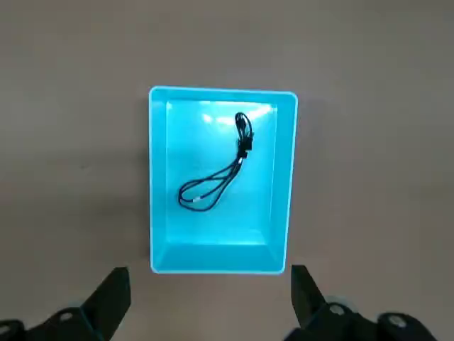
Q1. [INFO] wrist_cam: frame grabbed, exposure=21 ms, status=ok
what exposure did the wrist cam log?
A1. 21 ms

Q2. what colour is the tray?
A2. Bright blue

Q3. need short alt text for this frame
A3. A bundled black cable lies in a blue tray, with dark gripper fingers at the bottom edge.

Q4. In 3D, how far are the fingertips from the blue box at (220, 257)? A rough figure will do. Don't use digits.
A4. forty centimetres

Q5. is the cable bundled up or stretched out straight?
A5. Bundled up

